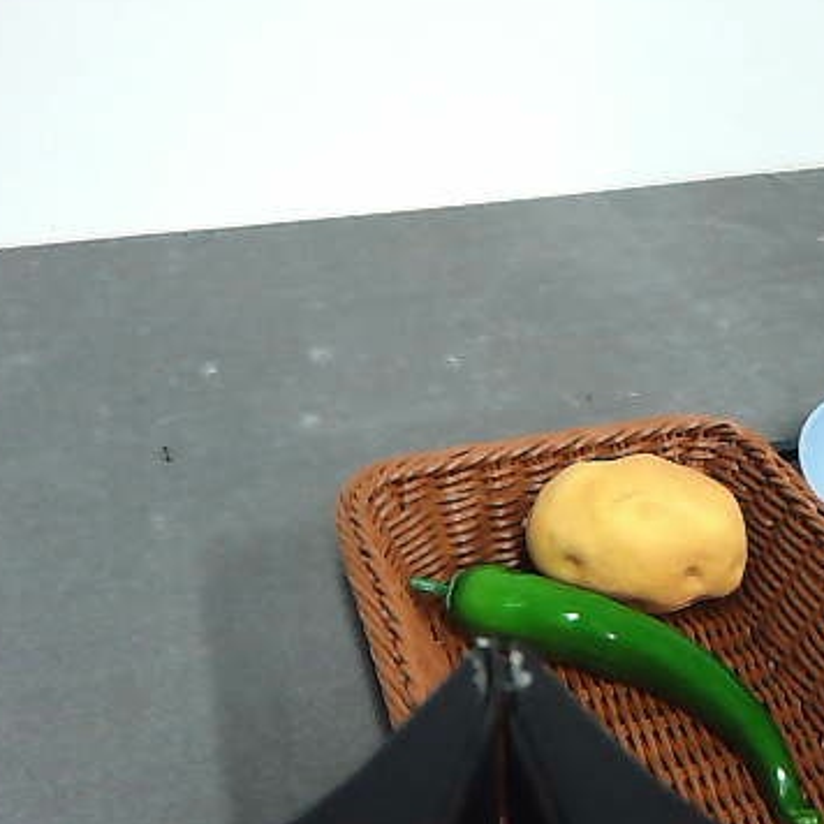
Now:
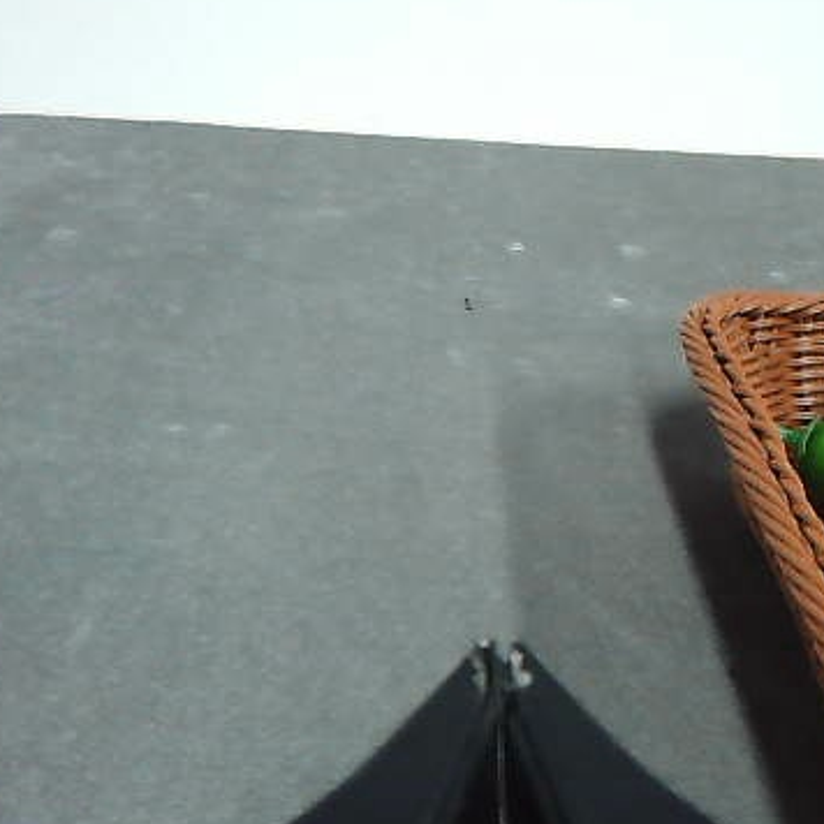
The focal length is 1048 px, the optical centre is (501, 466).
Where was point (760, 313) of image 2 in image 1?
[405, 479]
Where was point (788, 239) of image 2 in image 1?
[461, 312]
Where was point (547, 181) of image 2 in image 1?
[236, 278]
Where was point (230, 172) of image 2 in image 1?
out of view
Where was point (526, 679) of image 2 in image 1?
on the gripper
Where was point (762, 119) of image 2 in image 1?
[431, 176]
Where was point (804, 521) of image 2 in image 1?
hidden
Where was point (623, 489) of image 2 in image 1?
[317, 644]
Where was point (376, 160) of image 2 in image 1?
[62, 280]
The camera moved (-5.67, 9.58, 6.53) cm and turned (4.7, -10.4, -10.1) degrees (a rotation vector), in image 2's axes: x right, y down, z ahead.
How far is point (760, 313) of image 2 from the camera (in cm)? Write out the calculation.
In image 1: (405, 479)
Lens distortion: small
Corrected for the turn = (405, 479) rotated by (-4.7, 10.4, 10.1) degrees = (586, 565)
Disparity in y = 565 - 313 = 252 px
Pixels from centre = 565 - 466 = 99 px
Depth = (focal length * move down - pixels from centre * move ahead) / disparity = (1048 * 9.58 - 99 * 6.53) / 252 = (10039.84 - 646.47) / 252 = 9393.37 / 252 = 37.3 cm
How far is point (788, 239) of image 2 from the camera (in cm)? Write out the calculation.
In image 1: (461, 312)
Lens distortion: small
Corrected for the turn = (461, 312) rotated by (-4.7, 10.4, 10.1) degrees = (671, 410)
Disparity in y = 410 - 239 = 171 px
Pixels from centre = 410 - 466 = -56 px
Depth = (focal length * move down - pixels from centre * move ahead) / disparity = (1048 * 9.58 - (-56) * 6.53) / 171 = (10039.84 - (-365.68)) / 171 = 10405.52 / 171 = 60.9 cm
